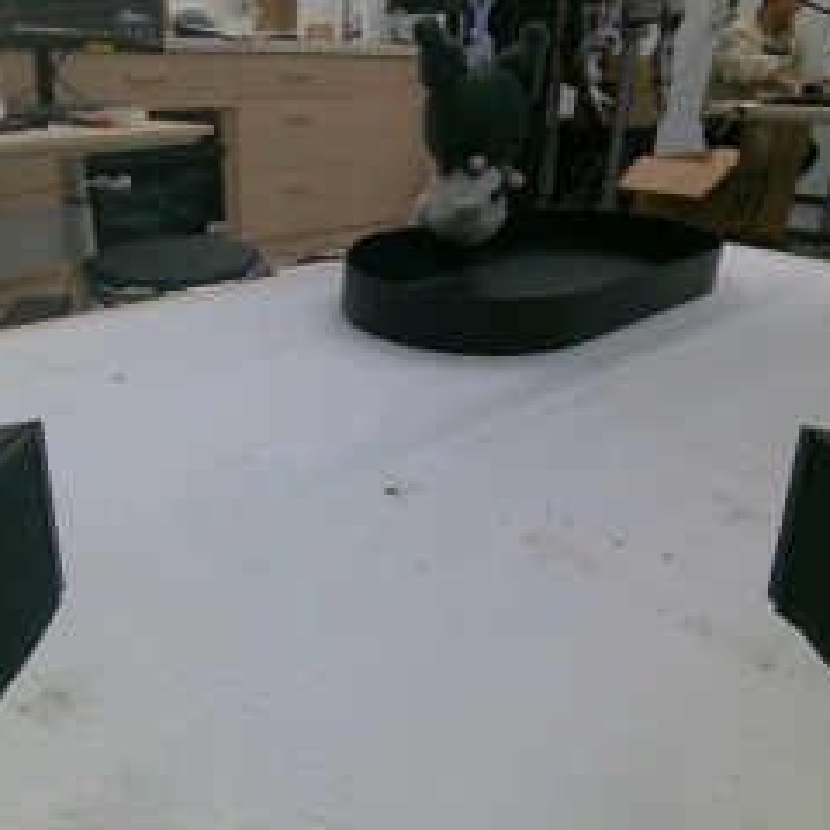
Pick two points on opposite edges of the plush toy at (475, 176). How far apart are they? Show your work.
Real span ≈ 11.4 cm
Endpoints: (473, 244), (479, 57)
Span in pixels = sqrt((479 - 473)^2 + (244 - 57)^2) = 187 px
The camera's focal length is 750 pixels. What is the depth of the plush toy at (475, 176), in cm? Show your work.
Distance from the camera = focal length * real span / span in pixels = 750 * 11.4 / 187 = 45.7 cm
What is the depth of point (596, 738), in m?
0.166
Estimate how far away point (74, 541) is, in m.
0.231
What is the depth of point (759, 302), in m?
0.475
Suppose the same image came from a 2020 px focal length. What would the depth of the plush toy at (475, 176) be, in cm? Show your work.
Distance from the camera = focal length * real span / span in pixels = 2020 * 11.4 / 187 = 123.1 cm
